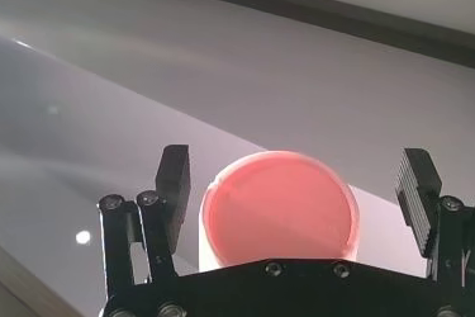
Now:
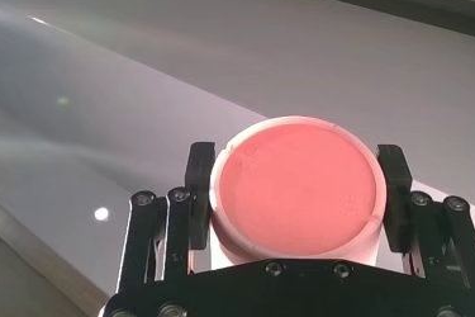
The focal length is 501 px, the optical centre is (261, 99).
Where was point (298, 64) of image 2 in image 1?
[281, 88]
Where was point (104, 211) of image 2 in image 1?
[86, 234]
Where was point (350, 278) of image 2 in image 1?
on the gripper
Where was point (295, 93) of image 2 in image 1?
[279, 117]
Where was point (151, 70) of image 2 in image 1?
[137, 93]
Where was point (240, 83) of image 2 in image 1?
[224, 106]
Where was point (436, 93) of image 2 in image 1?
[415, 117]
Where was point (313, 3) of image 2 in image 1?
[296, 28]
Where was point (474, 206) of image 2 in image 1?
hidden
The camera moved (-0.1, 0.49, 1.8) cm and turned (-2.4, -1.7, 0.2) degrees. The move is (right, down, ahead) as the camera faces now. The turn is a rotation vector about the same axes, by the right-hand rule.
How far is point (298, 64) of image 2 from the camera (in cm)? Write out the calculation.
Same point in image 1: (281, 88)
Lens distortion: small
Corrected for the turn = (281, 88) rotated by (2.4, 1.7, -0.2) degrees = (296, 67)
Parallax in y = 67 - 64 = 3 px, too small to triangulate
Estimated depth ≈ 87.6 cm
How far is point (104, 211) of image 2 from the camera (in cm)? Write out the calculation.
Same point in image 1: (86, 234)
Lens distortion: small
Corrected for the turn = (86, 234) rotated by (2.4, 1.7, -0.2) degrees = (105, 211)
Parallax in x = 105 - 104 = 1 px, too small to triangulate
Estimated depth ≈ 134.4 cm
